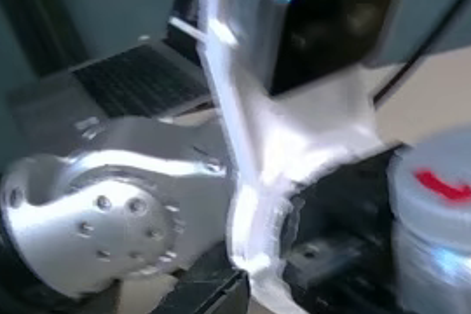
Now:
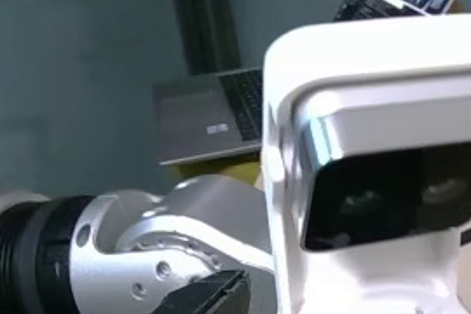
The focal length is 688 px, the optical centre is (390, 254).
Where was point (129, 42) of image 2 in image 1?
out of view
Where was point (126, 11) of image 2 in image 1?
out of view
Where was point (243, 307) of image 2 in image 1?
on the gripper
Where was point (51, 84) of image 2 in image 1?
out of view
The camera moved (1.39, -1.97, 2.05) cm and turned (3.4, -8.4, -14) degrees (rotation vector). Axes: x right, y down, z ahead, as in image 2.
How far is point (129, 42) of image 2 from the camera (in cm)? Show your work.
Same point in image 1: out of view, so can't triangulate
Depth ≈ 111.5 cm
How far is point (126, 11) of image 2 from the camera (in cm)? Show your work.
Same point in image 1: out of view, so can't triangulate
Depth ≈ 108.7 cm
